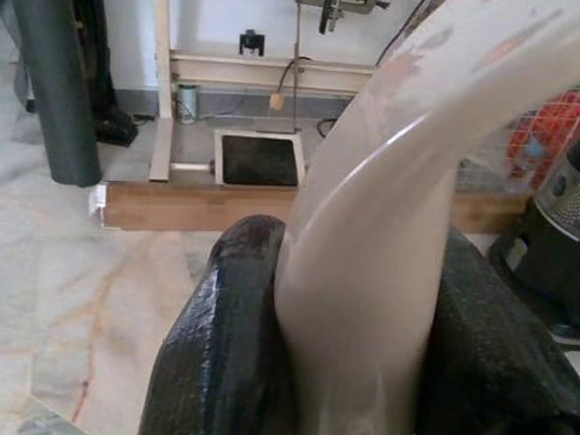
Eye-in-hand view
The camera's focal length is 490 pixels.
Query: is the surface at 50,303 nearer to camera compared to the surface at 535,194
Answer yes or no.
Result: yes
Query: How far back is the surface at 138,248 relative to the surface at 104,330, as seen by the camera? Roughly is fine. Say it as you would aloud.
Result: one hundred eighty-three millimetres
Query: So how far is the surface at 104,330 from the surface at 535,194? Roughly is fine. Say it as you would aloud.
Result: nine hundred seventy-five millimetres
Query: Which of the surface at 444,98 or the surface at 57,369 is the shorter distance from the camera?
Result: the surface at 444,98
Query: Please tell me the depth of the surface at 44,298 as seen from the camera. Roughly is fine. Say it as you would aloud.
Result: nine hundred sixty-one millimetres
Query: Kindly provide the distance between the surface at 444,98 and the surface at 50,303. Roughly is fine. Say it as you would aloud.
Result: one thousand twenty-six millimetres
